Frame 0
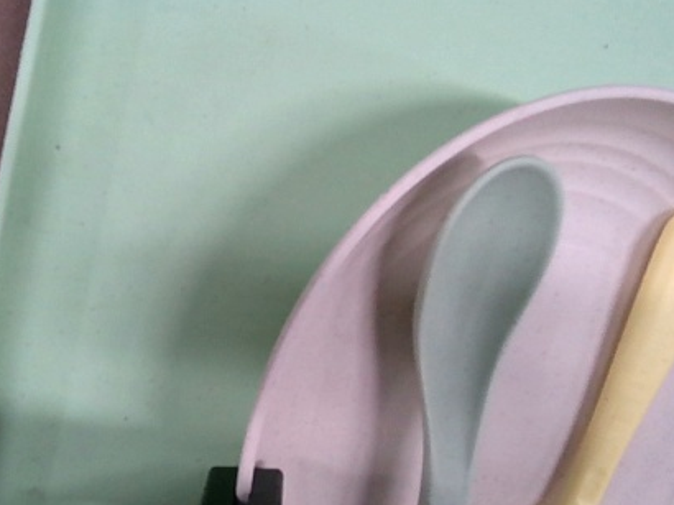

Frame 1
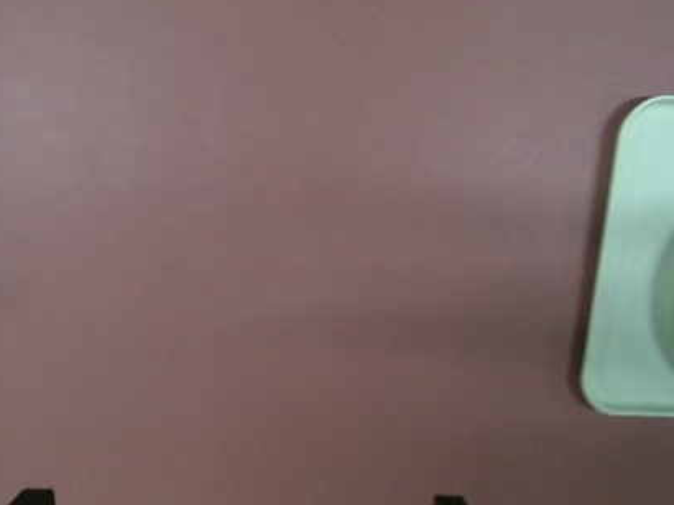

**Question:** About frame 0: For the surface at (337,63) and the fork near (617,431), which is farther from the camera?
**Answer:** The fork near (617,431), it's more distant.

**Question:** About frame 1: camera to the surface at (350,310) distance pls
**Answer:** Depth: 52.6 cm.

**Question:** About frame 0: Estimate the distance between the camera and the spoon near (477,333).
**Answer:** I'd say 17.3 cm.

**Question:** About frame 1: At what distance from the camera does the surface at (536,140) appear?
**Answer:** I'd say 52.8 cm.

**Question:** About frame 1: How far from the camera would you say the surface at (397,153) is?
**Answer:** It's about 51.4 cm away.

